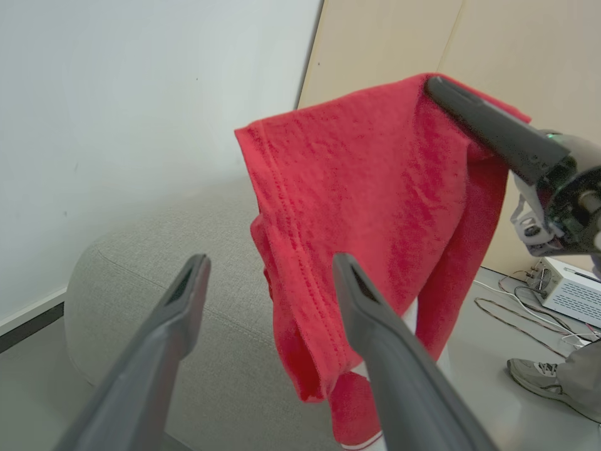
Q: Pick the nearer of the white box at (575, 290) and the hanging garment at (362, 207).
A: the hanging garment
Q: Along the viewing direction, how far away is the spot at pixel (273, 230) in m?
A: 0.158 metres
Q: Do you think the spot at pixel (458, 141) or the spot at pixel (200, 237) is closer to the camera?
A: the spot at pixel (458, 141)
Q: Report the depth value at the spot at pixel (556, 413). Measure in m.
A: 0.815 metres
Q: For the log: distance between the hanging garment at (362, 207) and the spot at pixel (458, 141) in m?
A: 0.067 metres
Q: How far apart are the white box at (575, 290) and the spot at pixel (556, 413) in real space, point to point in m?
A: 0.684 metres
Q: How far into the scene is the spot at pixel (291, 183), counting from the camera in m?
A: 0.170 metres
